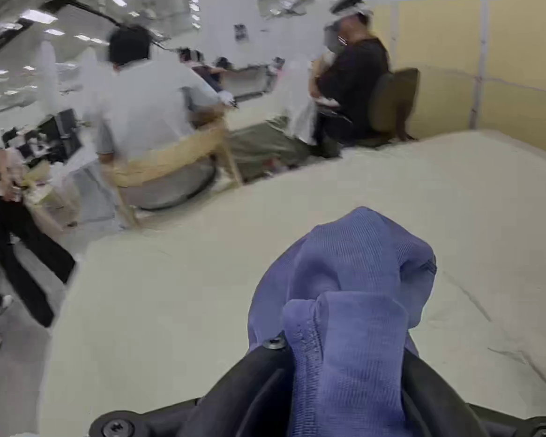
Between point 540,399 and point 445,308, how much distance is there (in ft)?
0.821

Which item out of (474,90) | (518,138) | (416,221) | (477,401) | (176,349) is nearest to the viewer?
(477,401)

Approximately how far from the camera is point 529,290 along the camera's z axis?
349mm

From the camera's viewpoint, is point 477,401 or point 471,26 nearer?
point 477,401

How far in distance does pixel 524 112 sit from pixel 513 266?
134.3cm

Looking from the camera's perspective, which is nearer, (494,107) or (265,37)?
(494,107)

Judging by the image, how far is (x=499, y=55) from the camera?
1.014m

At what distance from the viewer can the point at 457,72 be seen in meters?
1.405

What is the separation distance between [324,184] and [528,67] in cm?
145.9

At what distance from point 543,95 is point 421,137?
1221 mm

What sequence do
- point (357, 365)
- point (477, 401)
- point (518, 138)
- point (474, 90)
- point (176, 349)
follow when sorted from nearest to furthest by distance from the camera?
point (357, 365), point (477, 401), point (176, 349), point (518, 138), point (474, 90)

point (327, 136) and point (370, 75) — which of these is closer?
point (370, 75)

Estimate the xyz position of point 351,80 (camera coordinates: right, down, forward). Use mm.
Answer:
(396, -758, 1286)

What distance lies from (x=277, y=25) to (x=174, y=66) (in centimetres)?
593.5

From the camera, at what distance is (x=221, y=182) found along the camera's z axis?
3.882 feet

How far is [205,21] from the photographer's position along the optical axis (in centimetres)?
512.4

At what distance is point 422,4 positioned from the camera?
4.741ft

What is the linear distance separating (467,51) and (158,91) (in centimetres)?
190.3

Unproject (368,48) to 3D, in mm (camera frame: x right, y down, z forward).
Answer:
(467, -921, 1178)

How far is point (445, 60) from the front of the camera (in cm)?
146.8

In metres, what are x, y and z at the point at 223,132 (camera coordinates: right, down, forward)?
(-0.206, -0.335, 1.031)

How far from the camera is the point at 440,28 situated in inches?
54.81

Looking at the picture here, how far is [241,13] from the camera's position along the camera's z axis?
487.5 cm
